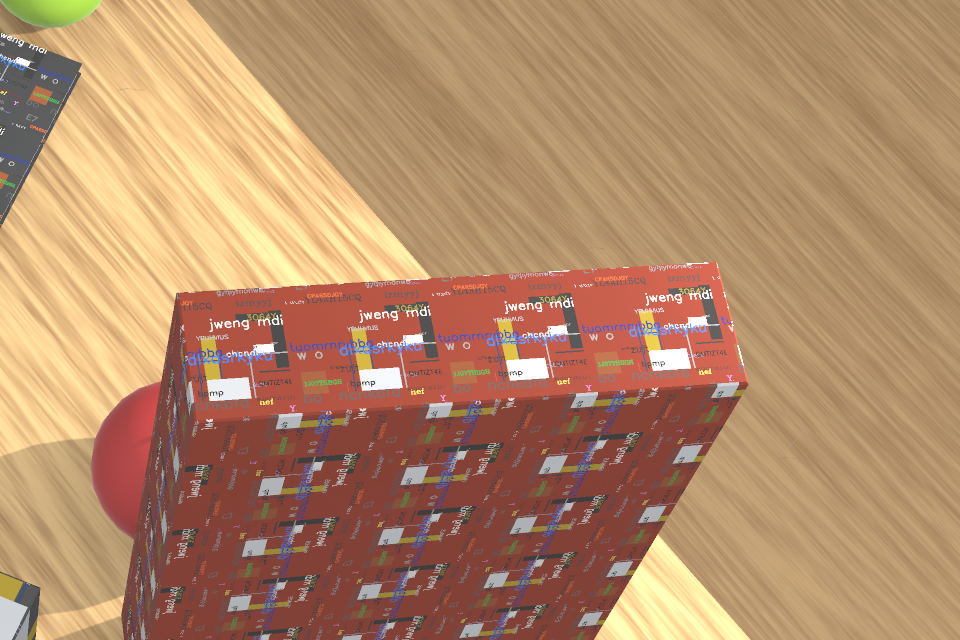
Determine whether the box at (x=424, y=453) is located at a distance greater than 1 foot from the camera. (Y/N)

Y

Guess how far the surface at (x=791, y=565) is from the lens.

7.3 feet

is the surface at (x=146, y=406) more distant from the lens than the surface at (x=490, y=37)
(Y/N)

N

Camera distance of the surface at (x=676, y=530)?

7.3 feet

